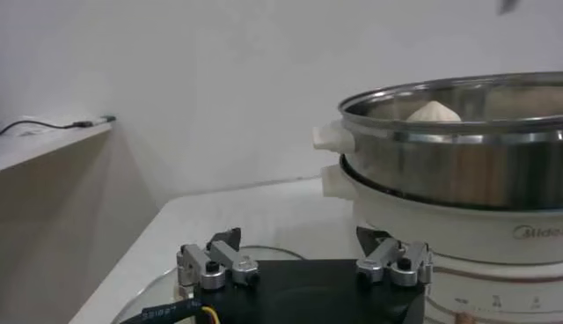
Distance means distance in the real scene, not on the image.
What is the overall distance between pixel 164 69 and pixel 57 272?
65.9 cm

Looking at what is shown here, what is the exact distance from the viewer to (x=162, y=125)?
2.242 ft

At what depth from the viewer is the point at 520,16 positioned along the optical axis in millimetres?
610

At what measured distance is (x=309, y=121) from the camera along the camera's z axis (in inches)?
26.87

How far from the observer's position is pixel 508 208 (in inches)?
8.79

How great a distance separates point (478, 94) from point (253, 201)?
457 millimetres

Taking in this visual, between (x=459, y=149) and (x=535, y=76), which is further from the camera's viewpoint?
(x=535, y=76)

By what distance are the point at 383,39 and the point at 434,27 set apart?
0.111 meters

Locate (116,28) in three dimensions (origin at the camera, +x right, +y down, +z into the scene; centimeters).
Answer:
(-36.1, -29.3, 61.6)

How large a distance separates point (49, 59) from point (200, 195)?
0.447 meters

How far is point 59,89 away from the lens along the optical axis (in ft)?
2.150

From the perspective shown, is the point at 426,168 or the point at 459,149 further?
the point at 426,168

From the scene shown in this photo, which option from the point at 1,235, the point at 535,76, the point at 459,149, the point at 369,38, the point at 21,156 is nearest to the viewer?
the point at 459,149

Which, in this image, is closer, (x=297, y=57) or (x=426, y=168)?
(x=426, y=168)

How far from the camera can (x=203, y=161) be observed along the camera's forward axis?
0.712 m

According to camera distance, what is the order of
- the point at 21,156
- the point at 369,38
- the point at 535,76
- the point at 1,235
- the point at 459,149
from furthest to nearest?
the point at 1,235 > the point at 369,38 > the point at 21,156 > the point at 535,76 > the point at 459,149

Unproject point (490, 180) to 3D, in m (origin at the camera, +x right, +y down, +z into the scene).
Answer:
(0.160, 0.012, 0.222)

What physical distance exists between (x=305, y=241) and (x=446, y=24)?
21.49 inches

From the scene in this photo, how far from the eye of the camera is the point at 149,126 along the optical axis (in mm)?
684

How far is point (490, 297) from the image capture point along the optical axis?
258 mm

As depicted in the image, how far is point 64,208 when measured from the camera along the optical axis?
0.745m

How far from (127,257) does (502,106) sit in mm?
645

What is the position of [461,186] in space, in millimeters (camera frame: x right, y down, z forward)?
(144, 17, 233)
